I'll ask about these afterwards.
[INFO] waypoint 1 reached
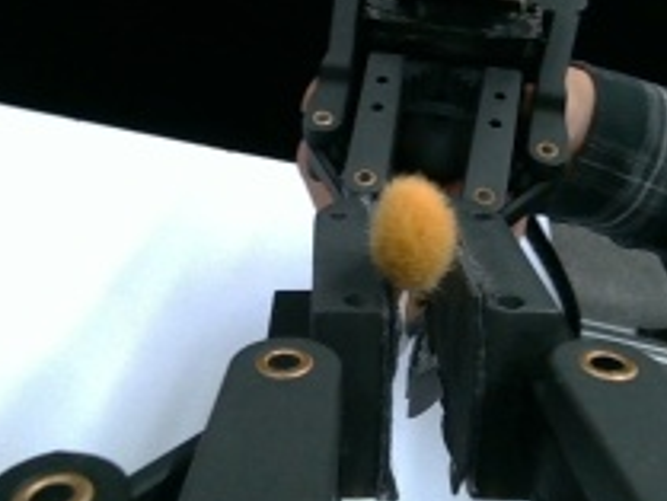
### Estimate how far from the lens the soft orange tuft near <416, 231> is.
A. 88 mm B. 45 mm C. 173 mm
A. 88 mm

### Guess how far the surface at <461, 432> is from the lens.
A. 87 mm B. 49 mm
A. 87 mm

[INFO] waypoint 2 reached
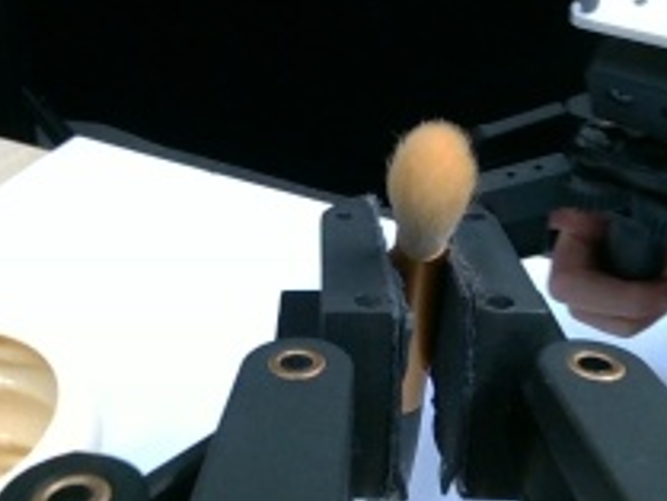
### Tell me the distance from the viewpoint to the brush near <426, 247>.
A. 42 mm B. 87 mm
B. 87 mm

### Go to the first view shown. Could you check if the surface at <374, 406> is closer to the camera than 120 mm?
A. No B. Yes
B. Yes

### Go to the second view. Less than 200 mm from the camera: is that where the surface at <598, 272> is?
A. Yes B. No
B. No

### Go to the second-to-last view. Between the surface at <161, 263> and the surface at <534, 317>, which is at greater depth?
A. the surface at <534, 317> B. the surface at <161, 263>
B. the surface at <161, 263>

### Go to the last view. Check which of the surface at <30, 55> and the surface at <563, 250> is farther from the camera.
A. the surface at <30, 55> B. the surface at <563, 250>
A. the surface at <30, 55>

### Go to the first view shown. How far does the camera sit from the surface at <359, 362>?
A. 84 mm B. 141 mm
A. 84 mm

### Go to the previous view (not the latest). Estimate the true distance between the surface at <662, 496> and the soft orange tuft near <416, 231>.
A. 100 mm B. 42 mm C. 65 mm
B. 42 mm

